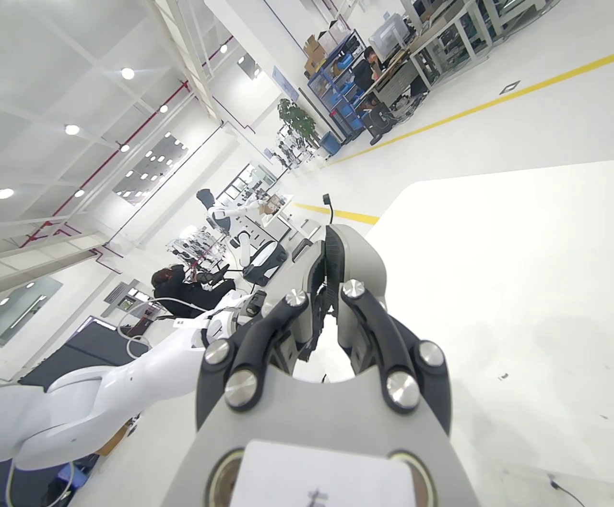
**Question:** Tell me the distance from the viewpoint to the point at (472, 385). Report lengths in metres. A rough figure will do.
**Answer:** 0.3m, roughly.

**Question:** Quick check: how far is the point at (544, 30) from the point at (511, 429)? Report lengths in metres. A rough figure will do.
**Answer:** 3.6m

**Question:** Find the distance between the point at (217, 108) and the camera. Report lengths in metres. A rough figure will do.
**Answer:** 5.8m or so.

